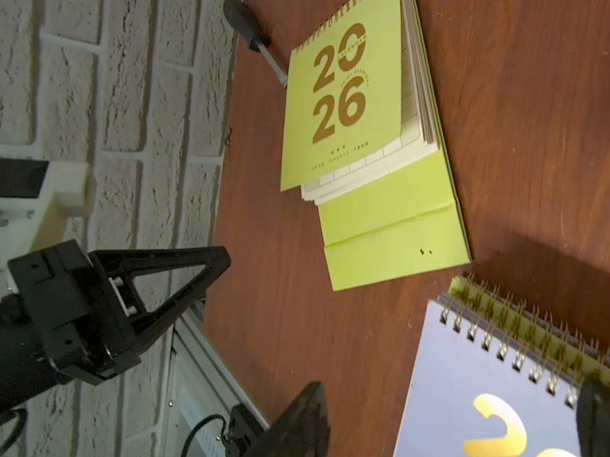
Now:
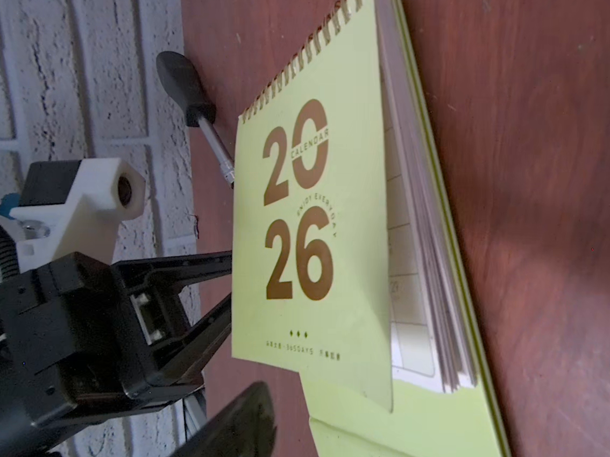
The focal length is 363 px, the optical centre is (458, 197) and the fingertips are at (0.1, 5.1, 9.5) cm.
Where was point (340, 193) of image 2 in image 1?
[373, 63]
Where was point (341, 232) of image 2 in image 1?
[372, 82]
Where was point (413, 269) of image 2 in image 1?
[412, 89]
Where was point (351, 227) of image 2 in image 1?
[379, 77]
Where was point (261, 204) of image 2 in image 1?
[311, 92]
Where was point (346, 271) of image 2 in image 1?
[374, 100]
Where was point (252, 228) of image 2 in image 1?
[302, 109]
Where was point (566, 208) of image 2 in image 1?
[500, 58]
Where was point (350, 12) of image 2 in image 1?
out of view
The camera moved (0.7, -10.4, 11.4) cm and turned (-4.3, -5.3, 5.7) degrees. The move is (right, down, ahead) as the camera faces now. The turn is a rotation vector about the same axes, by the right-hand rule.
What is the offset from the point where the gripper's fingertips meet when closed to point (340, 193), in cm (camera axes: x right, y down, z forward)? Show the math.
In image 1: (373, 63)
Lens distortion: small, but non-square pixels can throw off triangulation
Estimated depth ≈ 14.3 cm
Right of the camera = (x - centre x) × depth / focal length = (340 - 458) × 14.3 / 363 = -4.6 cm
Down from the camera = (y - centre y) × depth / focal length = (193 - 197) × 14.3 / 363 = -0.2 cm
Offset = (right, down, depth) - fingertips = (-4.6, -0.2, 14.3) - (0.1, 5.1, 9.5) = (-4.7, -5.3, 4.8) cm
Would the fingertips close on that exact spot? no
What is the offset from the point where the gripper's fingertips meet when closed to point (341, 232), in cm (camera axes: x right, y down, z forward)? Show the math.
In image 1: (372, 82)
Lens distortion: small, but non-square pixels can throw off triangulation
Estimated depth ≈ 14.2 cm
Right of the camera = (x - centre x) × depth / focal length = (341 - 458) × 14.2 / 363 = -4.6 cm
Down from the camera = (y - centre y) × depth / focal length = (232 - 197) × 14.2 / 363 = 1.4 cm
Offset = (right, down, depth) - fingertips = (-4.6, 1.4, 14.2) - (0.1, 5.1, 9.5) = (-4.7, -3.7, 4.7) cm
Would the fingertips close on that exact spot? no
